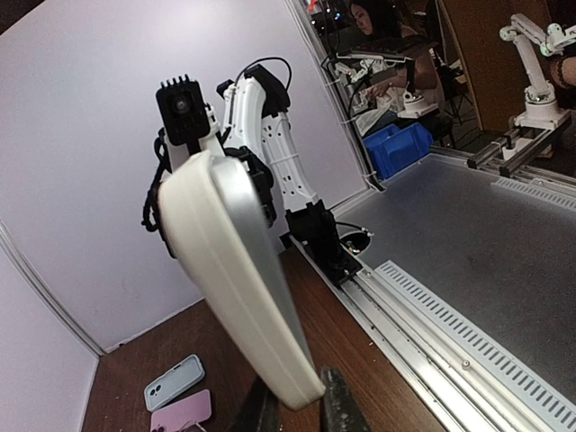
The pink case @ (181, 411) has a depth from the camera of 46 cm.
Seen from the camera, the blue-grey case @ (173, 382) lies at a depth of 53 cm.
In camera coordinates, the spot at (174, 368) has a depth of 57 cm.
The spot at (401, 101) sits 129 cm from the camera.
As the crow flies, the spot at (199, 175) to the blue-grey case @ (173, 382) is 62 cm.
The spot at (474, 120) is at a depth of 290 cm.
Along the camera's viewing axis, the spot at (510, 390) is 26 cm out.
